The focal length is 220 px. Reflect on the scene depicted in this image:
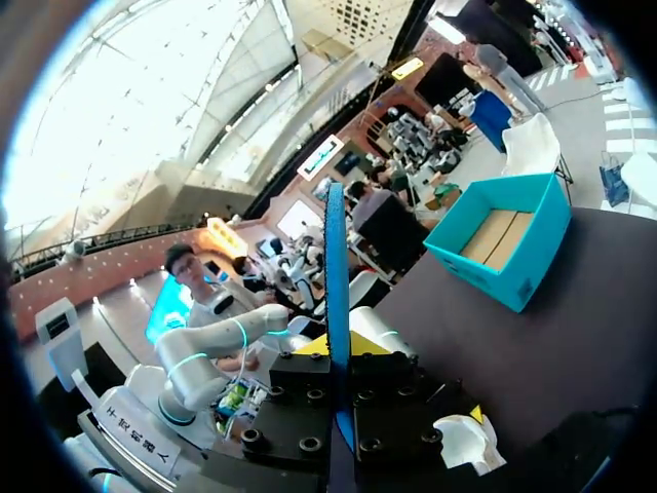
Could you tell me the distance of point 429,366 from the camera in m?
0.464

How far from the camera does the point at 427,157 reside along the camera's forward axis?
4037mm

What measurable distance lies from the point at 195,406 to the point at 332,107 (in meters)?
7.734

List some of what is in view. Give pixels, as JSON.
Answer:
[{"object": "insole", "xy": [338, 258]}, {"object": "shoe", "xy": [462, 437]}]

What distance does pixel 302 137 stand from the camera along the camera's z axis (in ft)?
21.488

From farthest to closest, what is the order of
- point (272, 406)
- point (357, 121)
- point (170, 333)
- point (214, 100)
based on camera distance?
point (357, 121), point (214, 100), point (170, 333), point (272, 406)

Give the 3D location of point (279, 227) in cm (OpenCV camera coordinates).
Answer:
(-210.6, -84.4, 701.4)

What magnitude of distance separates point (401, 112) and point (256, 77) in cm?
363.9

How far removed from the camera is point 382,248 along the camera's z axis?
1858 mm

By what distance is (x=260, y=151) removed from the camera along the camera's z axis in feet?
19.652

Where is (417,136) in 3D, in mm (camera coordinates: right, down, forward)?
(1506, -2352, 3727)

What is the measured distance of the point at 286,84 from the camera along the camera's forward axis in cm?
453.2

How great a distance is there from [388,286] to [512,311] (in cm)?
122.1

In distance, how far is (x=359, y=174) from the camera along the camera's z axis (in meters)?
6.813

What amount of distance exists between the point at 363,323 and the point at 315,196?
22.437 ft

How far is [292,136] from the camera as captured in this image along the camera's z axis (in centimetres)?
616.1

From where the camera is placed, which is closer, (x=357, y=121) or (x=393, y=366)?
(x=393, y=366)

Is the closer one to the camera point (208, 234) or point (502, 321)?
point (502, 321)
